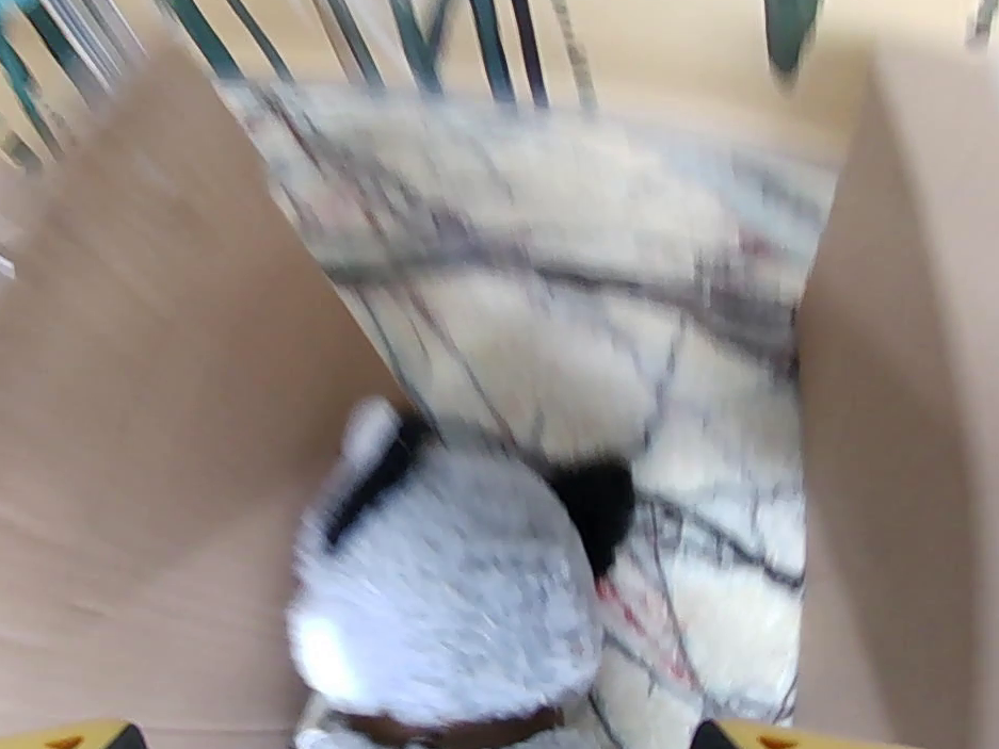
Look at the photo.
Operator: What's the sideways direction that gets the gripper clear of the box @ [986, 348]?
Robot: left
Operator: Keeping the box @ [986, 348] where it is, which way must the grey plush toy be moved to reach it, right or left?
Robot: right
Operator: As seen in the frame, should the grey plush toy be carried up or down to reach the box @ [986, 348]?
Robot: up
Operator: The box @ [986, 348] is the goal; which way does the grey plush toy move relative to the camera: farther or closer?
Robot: closer
